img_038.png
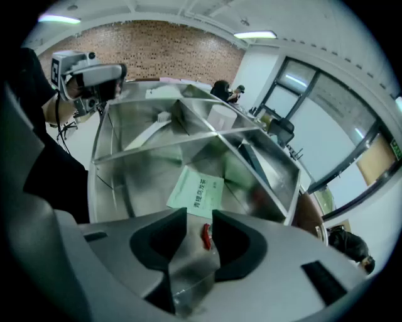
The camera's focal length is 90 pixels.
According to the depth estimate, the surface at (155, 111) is 10.3 inches from the camera.
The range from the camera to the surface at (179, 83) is 19.7 inches.
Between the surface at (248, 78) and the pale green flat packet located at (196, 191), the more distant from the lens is the surface at (248, 78).
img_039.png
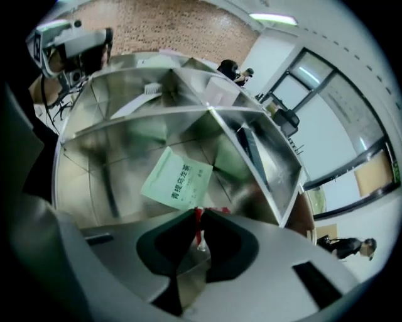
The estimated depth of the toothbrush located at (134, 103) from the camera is 6.6 inches.
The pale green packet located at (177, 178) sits 5.5 inches from the camera.
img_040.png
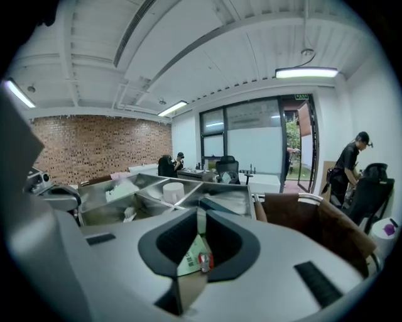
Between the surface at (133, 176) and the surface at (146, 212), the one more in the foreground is the surface at (146, 212).
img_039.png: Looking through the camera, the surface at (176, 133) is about 5.9 inches away.
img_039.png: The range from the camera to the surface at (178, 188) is 5.3 inches.
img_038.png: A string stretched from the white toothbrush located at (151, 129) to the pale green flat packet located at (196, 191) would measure 7.7 inches.
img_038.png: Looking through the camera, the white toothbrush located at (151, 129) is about 9.0 inches away.
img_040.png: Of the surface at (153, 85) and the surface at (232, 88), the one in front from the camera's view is the surface at (153, 85).
